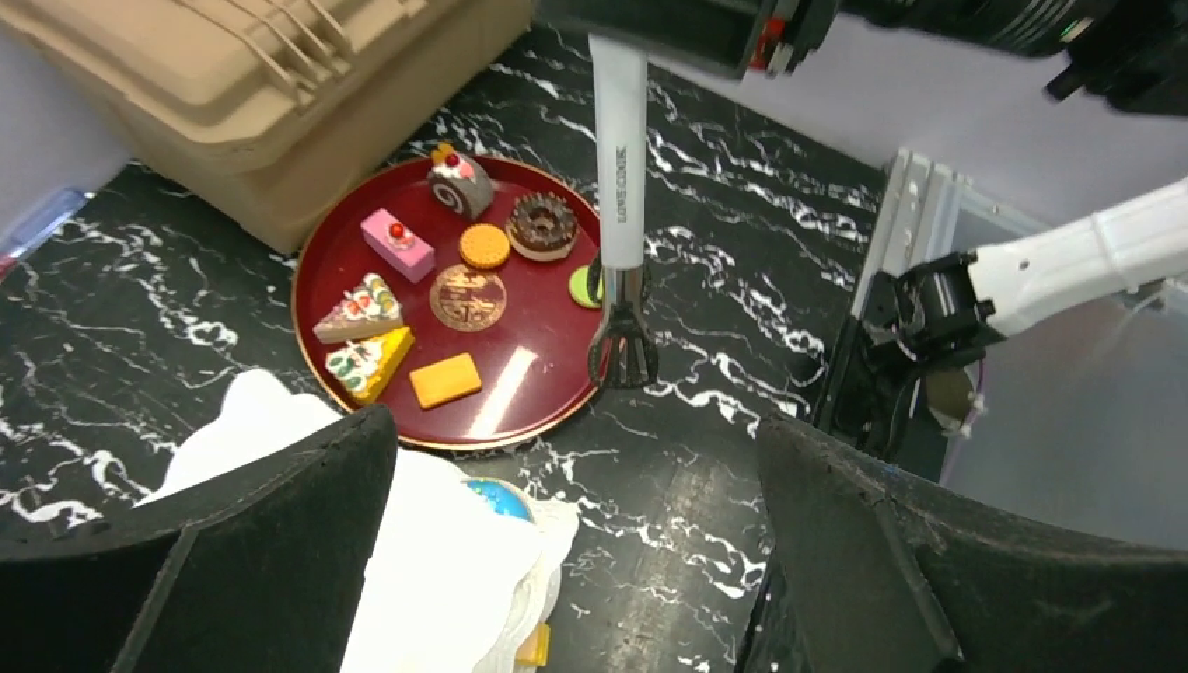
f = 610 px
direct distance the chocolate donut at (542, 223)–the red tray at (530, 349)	133 mm
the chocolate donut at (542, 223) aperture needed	68 mm
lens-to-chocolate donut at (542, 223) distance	605 mm
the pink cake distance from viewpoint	543 mm
